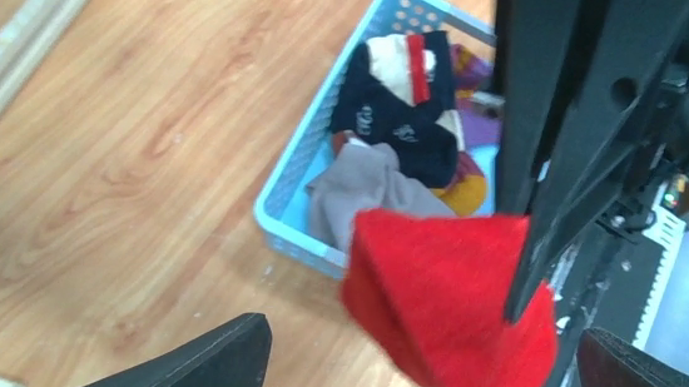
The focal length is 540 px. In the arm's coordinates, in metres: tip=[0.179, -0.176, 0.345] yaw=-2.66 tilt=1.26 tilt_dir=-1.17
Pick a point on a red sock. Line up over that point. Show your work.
Red sock: at (434, 264)
Going straight down, the gripper lands at: (393, 357)
Error right in the picture ≈ 0.007 m
Error up in the picture ≈ 0.027 m
Picture right, in the arm's axes = (cos(yaw), sin(yaw)) = (cos(-2.66), sin(-2.66)) = (-0.886, -0.463)
Picture up, in the arm's axes = (-sin(yaw), cos(yaw)) = (0.463, -0.886)
Move = error right · picture right + error up · picture up = 0.007 · (-0.886, -0.463) + 0.027 · (0.463, -0.886) = (0.006, -0.027) m
Target = tip + move = (0.179, -0.176) + (0.006, -0.027) = (0.185, -0.203) m
Distance to move = √(0.006² + (-0.027)²) = 0.028 m
Already lined up (within 0.02 m)? 0.028 ≥ 0.02, so no
